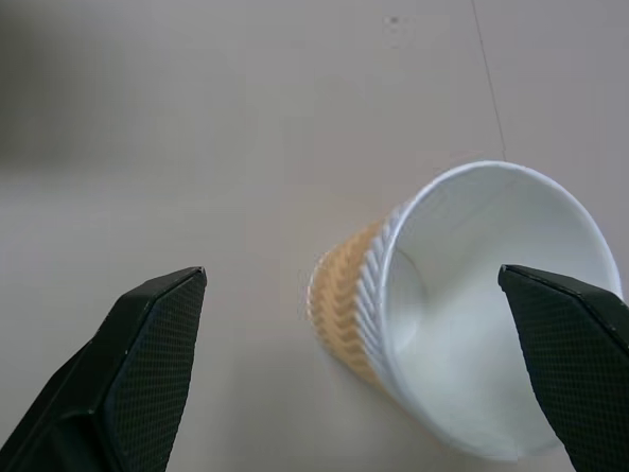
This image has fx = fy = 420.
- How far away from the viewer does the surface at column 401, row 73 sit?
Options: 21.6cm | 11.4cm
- 21.6cm
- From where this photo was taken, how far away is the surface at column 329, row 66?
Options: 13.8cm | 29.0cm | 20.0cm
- 20.0cm
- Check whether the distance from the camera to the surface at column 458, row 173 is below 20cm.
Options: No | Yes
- Yes
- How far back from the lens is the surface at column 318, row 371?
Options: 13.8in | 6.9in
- 6.9in
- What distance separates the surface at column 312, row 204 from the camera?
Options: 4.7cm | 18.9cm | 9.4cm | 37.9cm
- 18.9cm
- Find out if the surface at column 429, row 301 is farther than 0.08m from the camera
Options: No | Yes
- Yes
